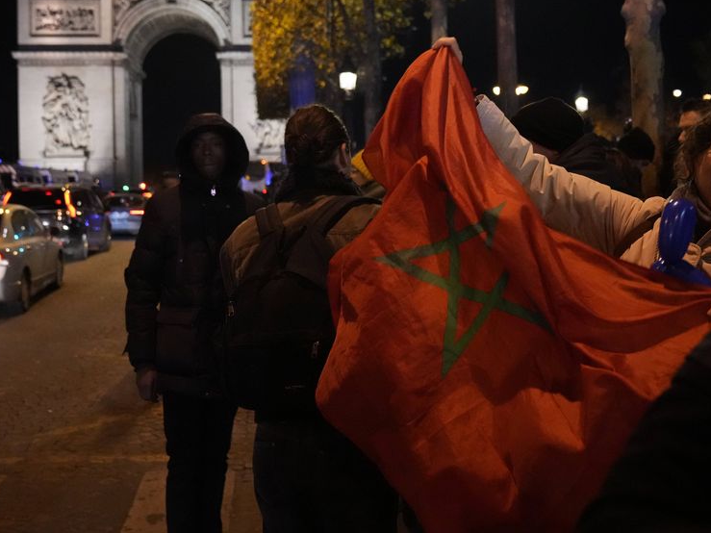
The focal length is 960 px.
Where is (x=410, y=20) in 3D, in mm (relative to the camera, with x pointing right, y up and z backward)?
(1902, 8528, -33050)

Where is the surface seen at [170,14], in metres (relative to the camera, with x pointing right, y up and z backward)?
(-9.14, 12.45, -47.09)

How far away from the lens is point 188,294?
160 inches

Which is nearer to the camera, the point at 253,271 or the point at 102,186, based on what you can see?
the point at 253,271

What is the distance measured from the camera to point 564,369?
82.2 inches

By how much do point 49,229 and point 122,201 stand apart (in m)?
13.1

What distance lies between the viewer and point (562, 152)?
3484mm

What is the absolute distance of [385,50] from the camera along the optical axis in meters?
36.1

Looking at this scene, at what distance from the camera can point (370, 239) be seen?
7.89 ft

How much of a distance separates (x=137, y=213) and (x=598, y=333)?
26.7 meters

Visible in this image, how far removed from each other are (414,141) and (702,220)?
80 centimetres

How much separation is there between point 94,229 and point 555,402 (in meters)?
21.0

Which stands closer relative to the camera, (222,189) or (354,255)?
(354,255)

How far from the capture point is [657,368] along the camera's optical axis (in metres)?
1.92

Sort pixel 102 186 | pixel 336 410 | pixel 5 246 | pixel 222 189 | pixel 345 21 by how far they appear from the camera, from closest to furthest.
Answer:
1. pixel 336 410
2. pixel 222 189
3. pixel 5 246
4. pixel 345 21
5. pixel 102 186

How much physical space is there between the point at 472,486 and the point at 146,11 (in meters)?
46.2

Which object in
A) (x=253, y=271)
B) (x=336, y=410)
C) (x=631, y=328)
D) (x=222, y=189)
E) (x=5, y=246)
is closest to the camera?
(x=631, y=328)

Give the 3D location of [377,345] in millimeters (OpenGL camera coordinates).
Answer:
(52, -186, -2276)

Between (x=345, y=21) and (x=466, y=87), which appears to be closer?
(x=466, y=87)

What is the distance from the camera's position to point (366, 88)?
25.1m

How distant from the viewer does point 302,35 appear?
31.3 metres

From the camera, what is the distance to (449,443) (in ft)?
7.04

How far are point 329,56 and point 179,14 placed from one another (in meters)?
19.8
